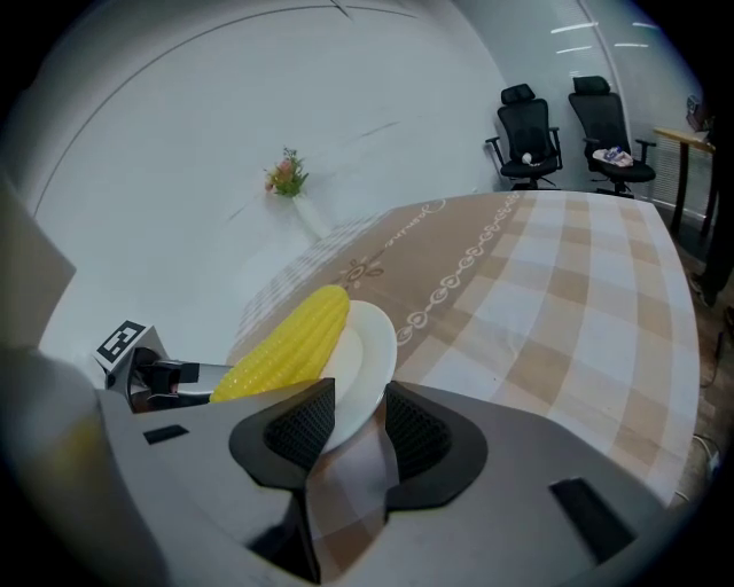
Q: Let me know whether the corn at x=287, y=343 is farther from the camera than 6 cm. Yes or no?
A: Yes
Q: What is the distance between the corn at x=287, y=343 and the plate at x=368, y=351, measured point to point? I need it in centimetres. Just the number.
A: 6.8
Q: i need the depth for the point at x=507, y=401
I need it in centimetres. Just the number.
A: 6.8
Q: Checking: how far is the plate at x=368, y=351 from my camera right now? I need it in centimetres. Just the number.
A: 13.2
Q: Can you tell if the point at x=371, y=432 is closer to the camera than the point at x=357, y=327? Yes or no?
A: Yes
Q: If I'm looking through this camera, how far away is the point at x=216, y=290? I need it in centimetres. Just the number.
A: 59.5
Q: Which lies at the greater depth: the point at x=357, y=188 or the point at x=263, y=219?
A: point at x=357, y=188
